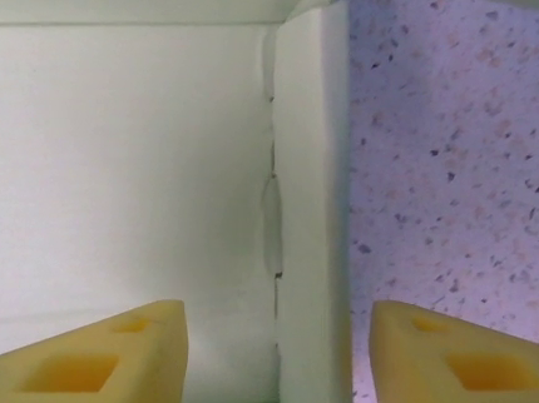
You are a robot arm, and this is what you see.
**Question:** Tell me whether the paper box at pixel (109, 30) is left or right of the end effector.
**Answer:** left

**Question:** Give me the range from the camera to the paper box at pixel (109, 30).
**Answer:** Close to 11.2 cm.

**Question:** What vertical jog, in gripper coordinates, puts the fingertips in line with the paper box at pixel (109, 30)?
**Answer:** It's 4.6 cm up.

